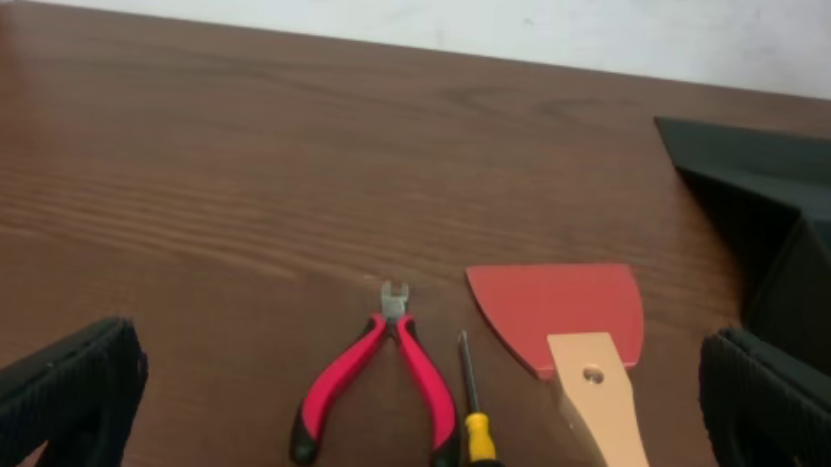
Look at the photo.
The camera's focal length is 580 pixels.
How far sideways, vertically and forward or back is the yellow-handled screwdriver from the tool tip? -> right 2.4cm, down 14.5cm, forward 10.5cm
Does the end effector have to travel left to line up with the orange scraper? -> no
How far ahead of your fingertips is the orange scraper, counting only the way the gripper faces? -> 16.8cm
